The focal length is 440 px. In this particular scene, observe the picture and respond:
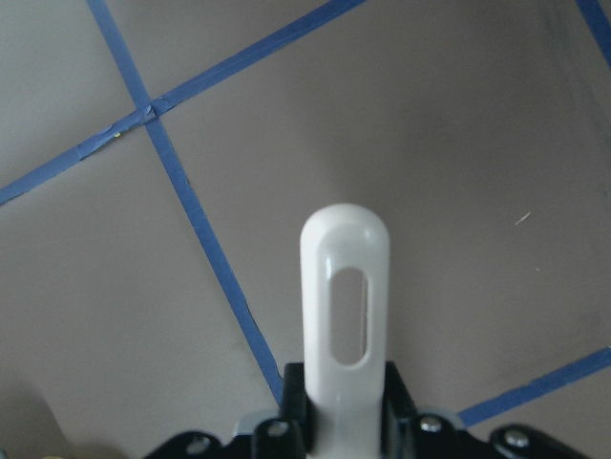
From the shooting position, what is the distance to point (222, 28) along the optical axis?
256 mm

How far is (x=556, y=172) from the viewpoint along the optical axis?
9.38 inches

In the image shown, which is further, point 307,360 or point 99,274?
point 99,274

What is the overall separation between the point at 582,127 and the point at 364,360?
0.19 meters

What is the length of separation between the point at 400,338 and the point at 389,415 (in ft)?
0.40

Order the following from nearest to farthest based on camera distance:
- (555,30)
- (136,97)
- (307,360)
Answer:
(307,360)
(555,30)
(136,97)

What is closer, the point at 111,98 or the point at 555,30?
the point at 555,30

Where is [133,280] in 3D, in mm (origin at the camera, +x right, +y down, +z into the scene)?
(-105, 30, 268)

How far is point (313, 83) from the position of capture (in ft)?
0.82

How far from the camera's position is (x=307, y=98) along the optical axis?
0.25 meters

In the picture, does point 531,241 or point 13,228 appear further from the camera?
point 13,228

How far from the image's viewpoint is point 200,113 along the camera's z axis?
0.26 m

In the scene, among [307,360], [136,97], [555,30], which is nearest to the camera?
[307,360]

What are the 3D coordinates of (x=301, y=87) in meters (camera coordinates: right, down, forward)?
(-0.003, -0.082, 0.252)

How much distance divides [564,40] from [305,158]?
15.2cm

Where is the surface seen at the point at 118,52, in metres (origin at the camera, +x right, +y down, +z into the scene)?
(-0.112, -0.107, 0.264)

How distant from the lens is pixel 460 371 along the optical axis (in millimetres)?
248

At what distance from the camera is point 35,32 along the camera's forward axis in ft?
0.89

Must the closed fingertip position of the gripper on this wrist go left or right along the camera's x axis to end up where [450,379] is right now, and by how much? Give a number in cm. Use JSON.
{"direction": "right", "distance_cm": 6.8}

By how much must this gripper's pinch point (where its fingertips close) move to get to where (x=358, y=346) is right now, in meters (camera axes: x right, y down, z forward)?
(0.017, 0.008, 0.091)

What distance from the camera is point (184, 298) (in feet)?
0.87

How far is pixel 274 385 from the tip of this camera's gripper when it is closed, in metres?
0.11

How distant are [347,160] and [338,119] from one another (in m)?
0.02

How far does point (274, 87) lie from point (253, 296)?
4.79 inches

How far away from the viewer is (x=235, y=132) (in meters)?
0.26

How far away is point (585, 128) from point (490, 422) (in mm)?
168

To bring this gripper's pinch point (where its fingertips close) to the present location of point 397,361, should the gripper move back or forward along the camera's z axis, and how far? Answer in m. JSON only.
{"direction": "forward", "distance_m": 0.091}
